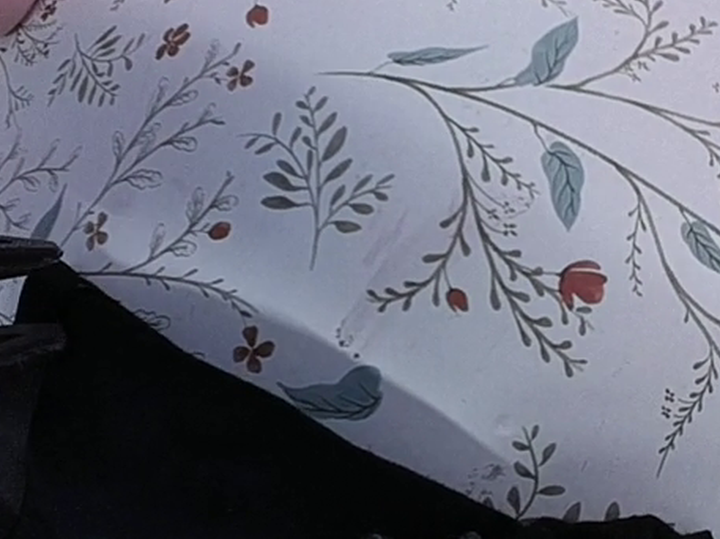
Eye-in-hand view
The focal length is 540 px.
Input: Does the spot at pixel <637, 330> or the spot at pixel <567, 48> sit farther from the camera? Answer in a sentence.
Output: That's the spot at pixel <567, 48>.
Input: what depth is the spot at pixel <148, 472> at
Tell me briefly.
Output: Estimated at 0.148 m.
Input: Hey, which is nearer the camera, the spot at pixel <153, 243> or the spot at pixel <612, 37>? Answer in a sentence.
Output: The spot at pixel <612, 37> sits closer.
